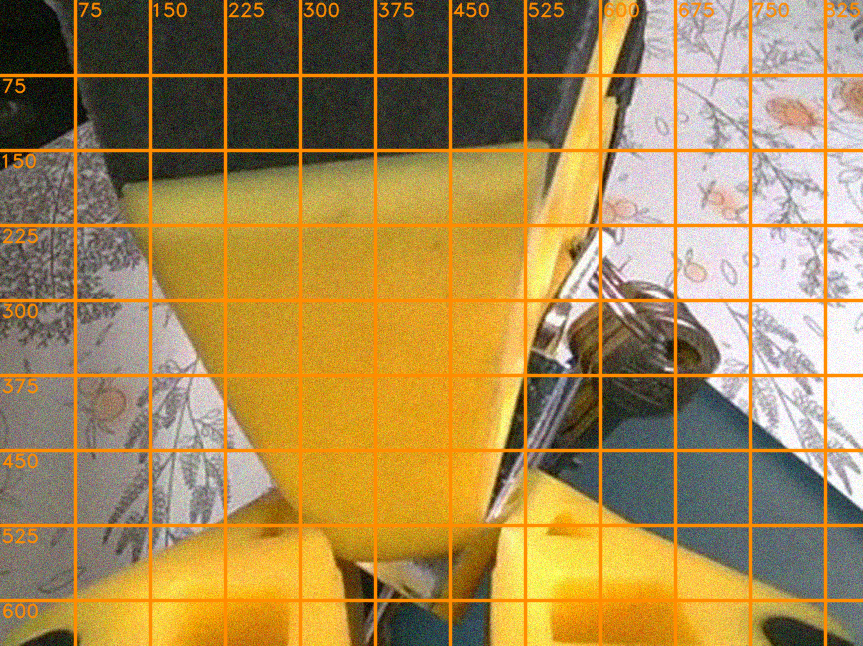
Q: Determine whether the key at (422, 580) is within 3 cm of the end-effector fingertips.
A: Yes.
